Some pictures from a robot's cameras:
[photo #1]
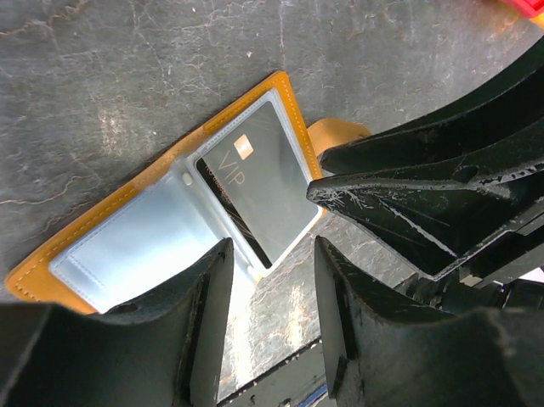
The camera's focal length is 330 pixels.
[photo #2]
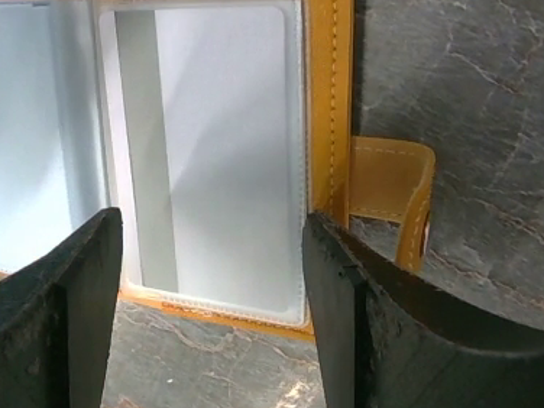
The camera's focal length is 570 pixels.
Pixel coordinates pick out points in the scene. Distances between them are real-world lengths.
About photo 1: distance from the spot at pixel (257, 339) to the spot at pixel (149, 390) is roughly 18.6 cm
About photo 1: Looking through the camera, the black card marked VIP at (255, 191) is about 18.4 cm away.
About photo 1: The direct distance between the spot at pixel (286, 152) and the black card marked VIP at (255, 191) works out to 3.0 cm.
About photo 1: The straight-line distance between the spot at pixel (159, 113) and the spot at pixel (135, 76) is 1.7 cm.
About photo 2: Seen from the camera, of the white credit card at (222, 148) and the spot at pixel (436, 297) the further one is the white credit card at (222, 148).
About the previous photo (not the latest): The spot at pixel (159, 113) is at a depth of 14.7 cm.
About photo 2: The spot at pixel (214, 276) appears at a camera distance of 16.9 cm.
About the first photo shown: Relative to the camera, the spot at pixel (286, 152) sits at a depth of 19.4 cm.
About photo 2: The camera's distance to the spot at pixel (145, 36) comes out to 14.9 cm.
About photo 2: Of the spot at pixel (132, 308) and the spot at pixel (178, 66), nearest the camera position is the spot at pixel (178, 66).
